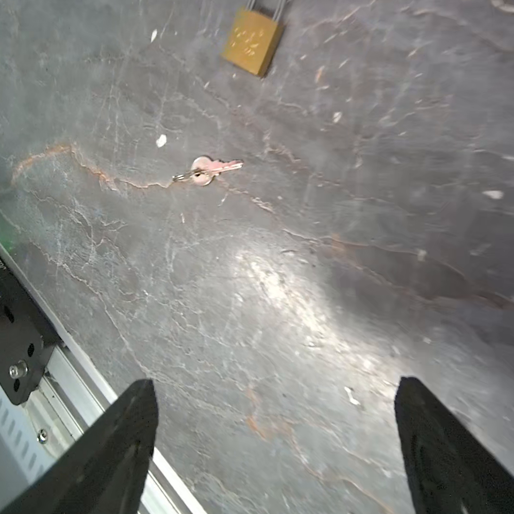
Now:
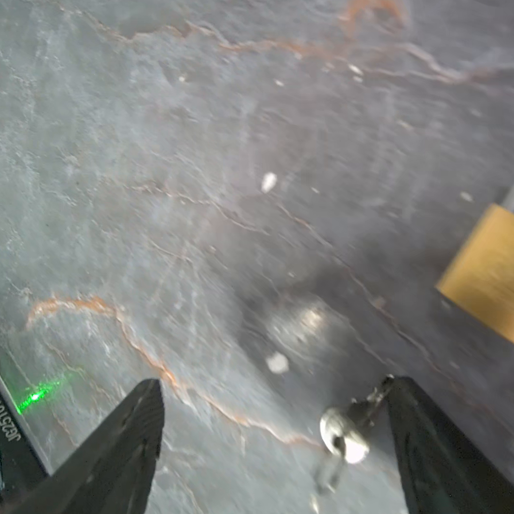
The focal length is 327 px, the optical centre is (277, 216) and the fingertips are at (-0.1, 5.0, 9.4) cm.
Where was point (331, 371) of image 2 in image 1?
[187, 133]
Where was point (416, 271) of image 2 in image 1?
[221, 61]
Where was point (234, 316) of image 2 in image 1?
[138, 122]
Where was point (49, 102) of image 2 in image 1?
[28, 21]
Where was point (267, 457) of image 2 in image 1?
[157, 201]
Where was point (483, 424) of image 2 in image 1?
[252, 132]
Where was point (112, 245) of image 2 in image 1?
[68, 103]
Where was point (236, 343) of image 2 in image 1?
[140, 138]
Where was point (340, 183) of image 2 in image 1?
[187, 25]
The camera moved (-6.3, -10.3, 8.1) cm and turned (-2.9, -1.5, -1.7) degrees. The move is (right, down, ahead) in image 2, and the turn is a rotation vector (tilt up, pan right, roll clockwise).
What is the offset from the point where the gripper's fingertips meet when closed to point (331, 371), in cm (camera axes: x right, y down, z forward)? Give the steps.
Match in image 1: (187, 133)
Lens distortion: small
Corrected for the turn = (187, 133) rotated by (2.9, 1.5, 1.7) degrees = (198, 113)
Parallax in y = 113 - 371 = -258 px
Pixels from centre = 113 - 216 = -103 px
Depth = (focal length × move down - pixels from centre × move ahead) / parallax = (327 × (-10.3) - (-103) × 8.1) / (-258) = (-3368.1 - (-834.3)) / (-258) = -2533.8 / (-258) = 9.8 cm
Right of the camera ≈ 1.6 cm
Down from the camera ≈ 4.4 cm
Offset = (right, down, depth) - fingertips = (1.6, 4.4, 9.8) - (-0.1, 5.0, 9.4) = (1.7, -0.6, 0.4) cm
Would the fingertips close on that exact spot? maybe
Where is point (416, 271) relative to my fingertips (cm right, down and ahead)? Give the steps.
Match in image 1: (221, 61)
Lens distortion: small, but non-square pixels can throw off triangulation
Estimated depth ≈ 9.4 cm
Right of the camera = (x - centre x) × depth / focal length = (416 - 277) × 9.4 / 327 = 4.0 cm
Down from the camera = (y - centre y) × depth / focal length = (271 - 216) × 9.4 / 327 = 1.6 cm
Offset = (right, down, depth) - fingertips = (4.0, 1.6, 9.4) - (-0.1, 5.0, 9.4) = (4.1, -3.4, 0.0) cm
Would the fingertips close on that exact spot? no
